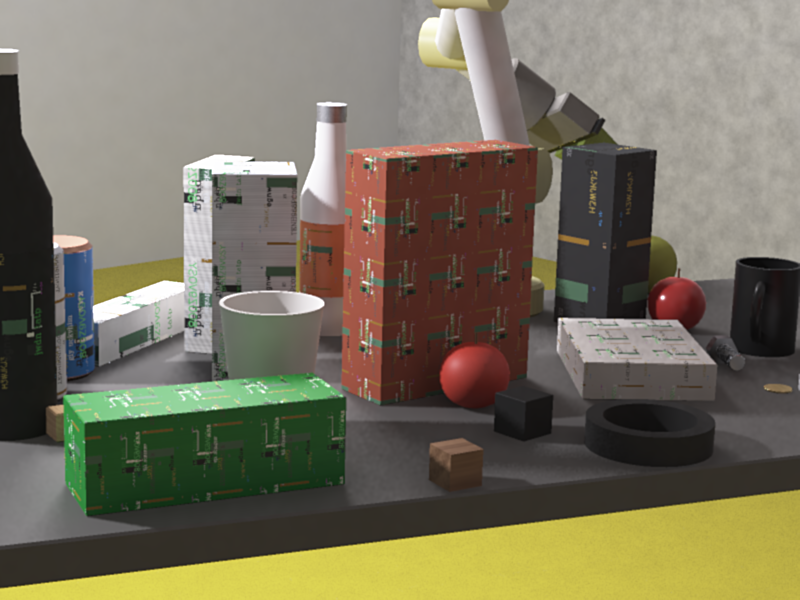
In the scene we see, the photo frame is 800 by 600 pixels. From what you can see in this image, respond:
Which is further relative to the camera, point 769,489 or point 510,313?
point 510,313

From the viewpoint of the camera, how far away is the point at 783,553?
105.50 inches

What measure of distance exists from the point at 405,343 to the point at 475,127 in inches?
158.48

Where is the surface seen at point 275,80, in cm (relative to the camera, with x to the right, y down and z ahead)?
(-41.8, -73.6, 514.5)

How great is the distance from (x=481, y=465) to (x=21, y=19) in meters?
3.644

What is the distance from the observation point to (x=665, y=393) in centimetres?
136.1

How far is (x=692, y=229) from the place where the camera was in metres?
4.689

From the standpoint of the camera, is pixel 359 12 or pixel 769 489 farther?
pixel 359 12

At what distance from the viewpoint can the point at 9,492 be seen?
109.5 cm

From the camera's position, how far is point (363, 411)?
130.7 centimetres

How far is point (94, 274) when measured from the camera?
471.7cm

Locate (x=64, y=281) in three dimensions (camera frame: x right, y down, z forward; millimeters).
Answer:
(-294, -16, 1344)

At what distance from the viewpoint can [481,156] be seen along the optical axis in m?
1.336

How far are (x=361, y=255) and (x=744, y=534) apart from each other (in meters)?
1.649

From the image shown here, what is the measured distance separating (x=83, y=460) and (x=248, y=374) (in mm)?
191

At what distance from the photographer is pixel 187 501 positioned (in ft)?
3.548

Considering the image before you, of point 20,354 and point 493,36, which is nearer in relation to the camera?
point 20,354

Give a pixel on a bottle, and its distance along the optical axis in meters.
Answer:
(325, 218), 1.525 meters
